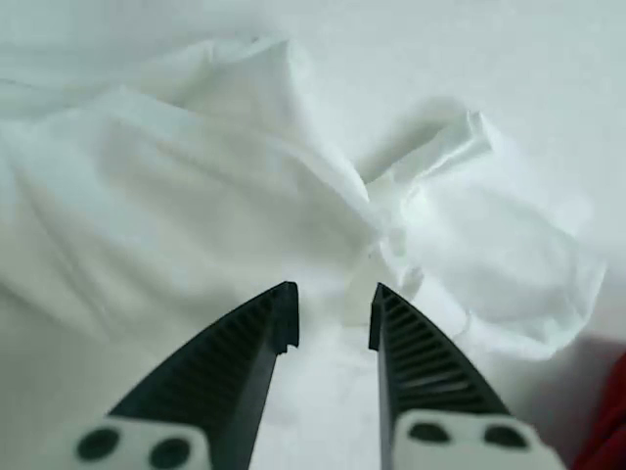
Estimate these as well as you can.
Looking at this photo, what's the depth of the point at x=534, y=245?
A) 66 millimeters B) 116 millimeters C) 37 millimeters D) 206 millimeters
D
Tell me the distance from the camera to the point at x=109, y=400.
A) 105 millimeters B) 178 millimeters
B
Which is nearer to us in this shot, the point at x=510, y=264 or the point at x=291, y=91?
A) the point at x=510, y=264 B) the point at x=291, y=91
B
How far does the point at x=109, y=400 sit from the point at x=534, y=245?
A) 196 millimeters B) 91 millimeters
A
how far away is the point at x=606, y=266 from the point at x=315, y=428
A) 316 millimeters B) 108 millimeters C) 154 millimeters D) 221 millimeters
C
